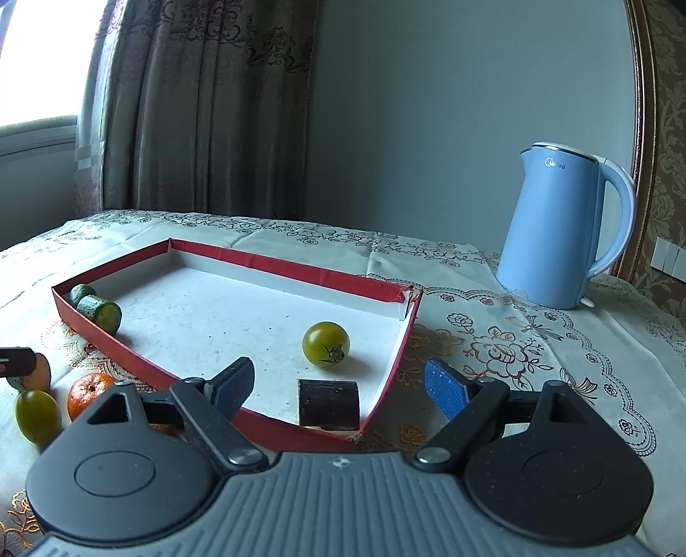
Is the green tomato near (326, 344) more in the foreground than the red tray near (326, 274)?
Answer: yes
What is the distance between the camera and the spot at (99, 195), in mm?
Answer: around 669 millimeters
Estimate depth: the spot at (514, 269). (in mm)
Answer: around 431 millimeters
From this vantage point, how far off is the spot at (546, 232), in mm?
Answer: around 379 millimeters
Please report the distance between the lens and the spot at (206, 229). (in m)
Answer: around 0.544 meters
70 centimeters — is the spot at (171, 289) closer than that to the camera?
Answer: yes
